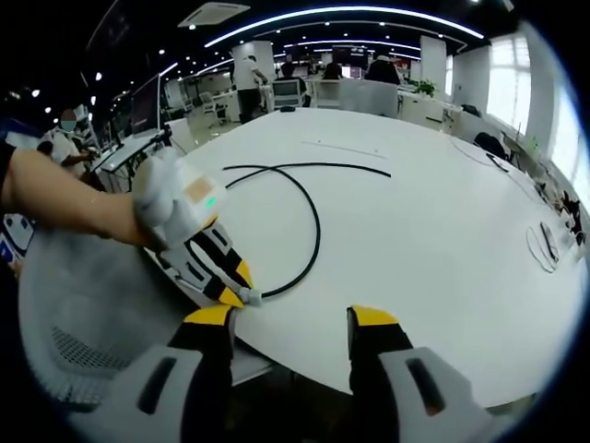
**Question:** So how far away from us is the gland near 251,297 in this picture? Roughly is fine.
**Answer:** about 238 millimetres

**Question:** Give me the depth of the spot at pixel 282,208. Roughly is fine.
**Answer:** about 383 millimetres

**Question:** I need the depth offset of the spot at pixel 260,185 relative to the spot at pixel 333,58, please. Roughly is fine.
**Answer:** about -1775 millimetres

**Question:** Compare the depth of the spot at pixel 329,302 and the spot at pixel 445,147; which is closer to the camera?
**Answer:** the spot at pixel 329,302

